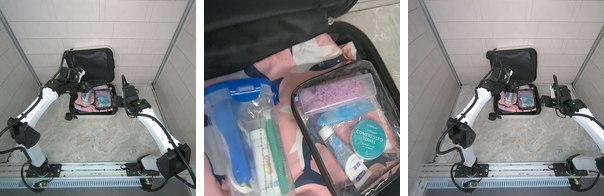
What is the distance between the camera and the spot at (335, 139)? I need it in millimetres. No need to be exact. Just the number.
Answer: 315
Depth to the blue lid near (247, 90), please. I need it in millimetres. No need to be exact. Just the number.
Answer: 284
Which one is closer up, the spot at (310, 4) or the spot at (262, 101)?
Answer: spot at (262, 101)
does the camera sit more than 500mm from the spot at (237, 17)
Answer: No.
